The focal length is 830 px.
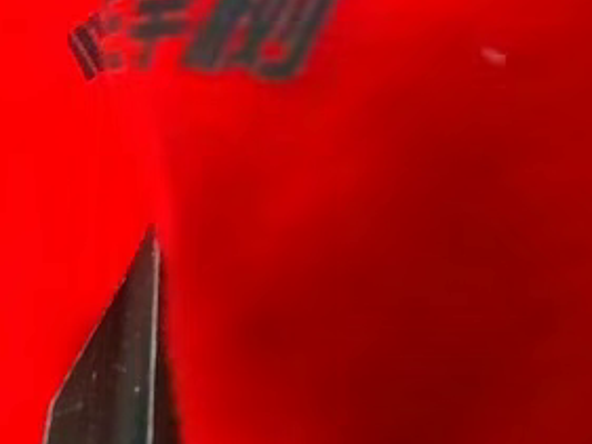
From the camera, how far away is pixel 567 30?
89mm

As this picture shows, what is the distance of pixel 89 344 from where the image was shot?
7.3cm

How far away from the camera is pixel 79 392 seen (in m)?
0.073

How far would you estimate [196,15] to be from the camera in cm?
7.4

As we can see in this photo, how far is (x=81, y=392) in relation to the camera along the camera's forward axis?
73 millimetres

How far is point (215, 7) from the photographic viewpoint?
0.074 metres
